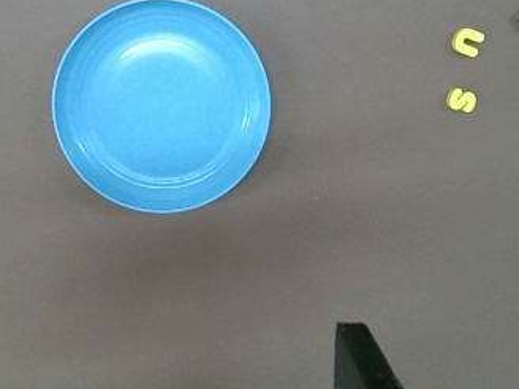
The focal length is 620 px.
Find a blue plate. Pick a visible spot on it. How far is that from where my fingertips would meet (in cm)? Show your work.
Where the fingertips would meet: pixel (156, 336), depth ≈ 16.4 cm
Blue plate: pixel (160, 89), depth ≈ 57.1 cm
Ahead = object depth - fingertip depth = 57.1 - 16.4 = 40.7 cm
Right of the fingertips ≈ -2.1 cm
Down from the fingertips ≈ -7.7 cm
Distance = sqrt(ahead^2 + right^2 + down^2) = sqrt(40.7^2 + (-2.1)^2 + (-7.7)^2) = 41.5 cm
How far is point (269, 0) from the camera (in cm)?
56.4
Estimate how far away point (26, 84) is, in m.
0.58
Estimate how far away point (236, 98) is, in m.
0.57
